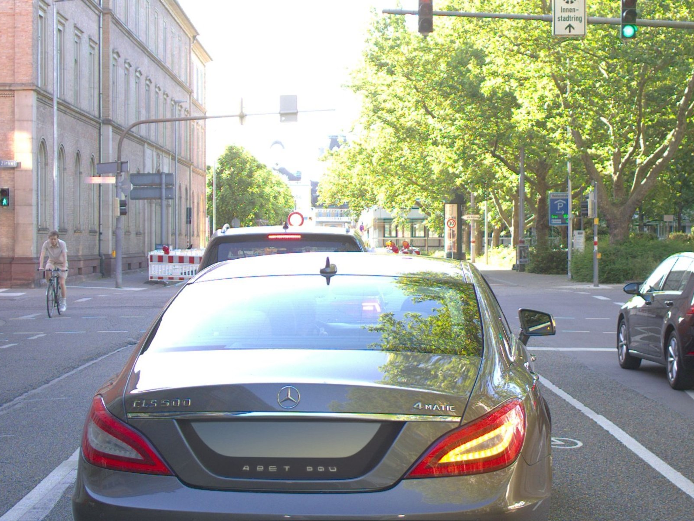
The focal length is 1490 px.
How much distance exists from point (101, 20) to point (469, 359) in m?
50.1

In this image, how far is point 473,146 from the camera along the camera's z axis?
7897cm

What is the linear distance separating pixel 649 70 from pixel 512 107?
767 inches

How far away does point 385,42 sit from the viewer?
71062 mm

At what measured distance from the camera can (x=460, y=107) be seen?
68.1 metres

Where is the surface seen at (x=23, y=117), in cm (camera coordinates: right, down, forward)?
(-966, -424, 4441)

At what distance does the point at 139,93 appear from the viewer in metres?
61.0

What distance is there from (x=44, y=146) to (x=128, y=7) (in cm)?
1629

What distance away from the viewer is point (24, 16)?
44.3 metres

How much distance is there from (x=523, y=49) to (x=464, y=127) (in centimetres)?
2192

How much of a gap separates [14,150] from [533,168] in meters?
40.5

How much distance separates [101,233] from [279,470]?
163ft

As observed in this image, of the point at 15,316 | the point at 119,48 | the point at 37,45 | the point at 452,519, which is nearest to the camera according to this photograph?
the point at 452,519

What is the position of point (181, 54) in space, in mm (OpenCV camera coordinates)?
(-8492, -10502, 76172)

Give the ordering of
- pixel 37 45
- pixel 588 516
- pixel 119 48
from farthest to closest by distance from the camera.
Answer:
1. pixel 119 48
2. pixel 37 45
3. pixel 588 516

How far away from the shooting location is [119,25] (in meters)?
56.6

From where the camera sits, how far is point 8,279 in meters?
44.1

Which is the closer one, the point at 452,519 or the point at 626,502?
the point at 452,519

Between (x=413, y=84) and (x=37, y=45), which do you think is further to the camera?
(x=413, y=84)

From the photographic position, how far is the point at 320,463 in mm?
5105

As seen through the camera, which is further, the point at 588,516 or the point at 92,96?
the point at 92,96

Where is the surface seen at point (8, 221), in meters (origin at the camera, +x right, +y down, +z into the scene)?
(-10.05, -1.14, 44.24)

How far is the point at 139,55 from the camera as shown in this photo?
200 ft
